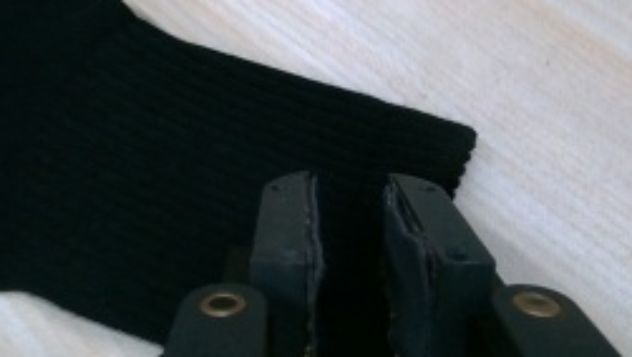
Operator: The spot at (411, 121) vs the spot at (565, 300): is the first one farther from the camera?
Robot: yes
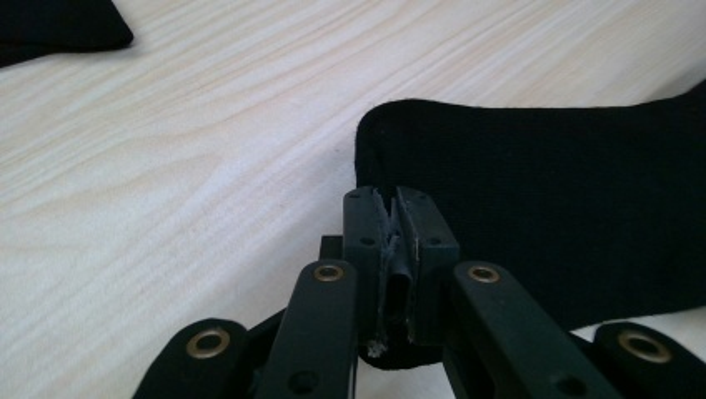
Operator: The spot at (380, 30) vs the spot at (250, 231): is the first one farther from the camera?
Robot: yes
